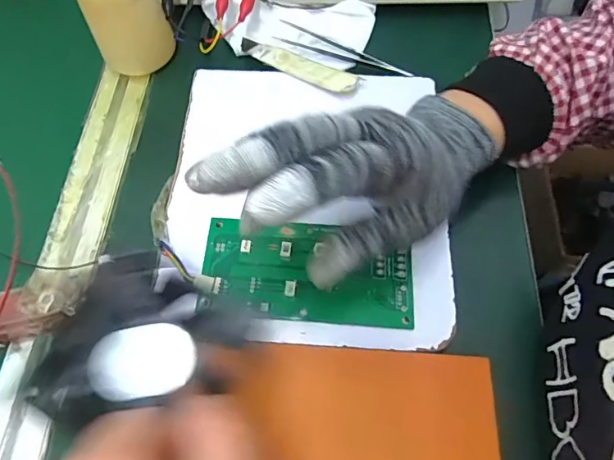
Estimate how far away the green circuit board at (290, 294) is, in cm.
30.0
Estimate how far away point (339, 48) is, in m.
0.392
